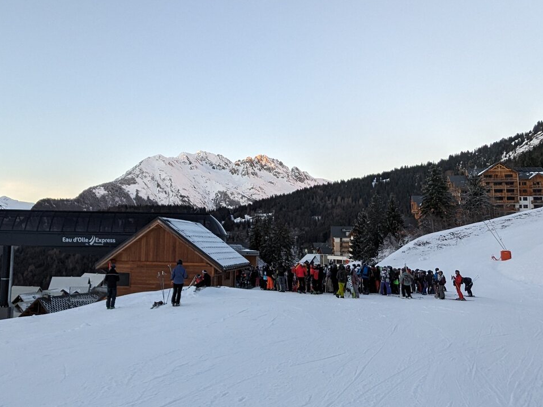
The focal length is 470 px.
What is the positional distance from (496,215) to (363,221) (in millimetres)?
20623

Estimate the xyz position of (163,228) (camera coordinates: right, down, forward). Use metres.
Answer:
(-6.14, 1.40, 25.71)

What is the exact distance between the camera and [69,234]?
33.4 meters

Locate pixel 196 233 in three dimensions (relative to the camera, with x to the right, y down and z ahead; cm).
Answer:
(-458, 180, 2769)

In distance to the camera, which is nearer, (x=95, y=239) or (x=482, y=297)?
(x=482, y=297)

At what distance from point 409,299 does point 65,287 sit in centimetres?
4944

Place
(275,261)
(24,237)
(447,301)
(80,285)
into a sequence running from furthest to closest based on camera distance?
1. (275,261)
2. (80,285)
3. (24,237)
4. (447,301)

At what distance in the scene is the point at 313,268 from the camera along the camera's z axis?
2328cm

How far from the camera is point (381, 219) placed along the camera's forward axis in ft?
217

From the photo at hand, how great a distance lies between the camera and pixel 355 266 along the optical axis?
24.7 meters

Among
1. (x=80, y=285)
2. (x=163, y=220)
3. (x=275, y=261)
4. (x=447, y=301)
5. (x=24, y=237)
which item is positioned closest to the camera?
(x=447, y=301)

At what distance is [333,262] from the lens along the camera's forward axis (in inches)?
1026

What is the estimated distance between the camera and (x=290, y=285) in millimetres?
24309

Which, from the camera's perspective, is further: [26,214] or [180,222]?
[26,214]

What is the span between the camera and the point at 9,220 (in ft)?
107

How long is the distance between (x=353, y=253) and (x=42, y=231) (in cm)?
4829

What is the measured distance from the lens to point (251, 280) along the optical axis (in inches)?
1074

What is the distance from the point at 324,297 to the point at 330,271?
2232 millimetres

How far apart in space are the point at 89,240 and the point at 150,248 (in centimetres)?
1049

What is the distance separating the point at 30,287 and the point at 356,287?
51.5m

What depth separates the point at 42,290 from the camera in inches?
2090

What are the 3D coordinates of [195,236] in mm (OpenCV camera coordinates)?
(-4488, 1938, 26764)
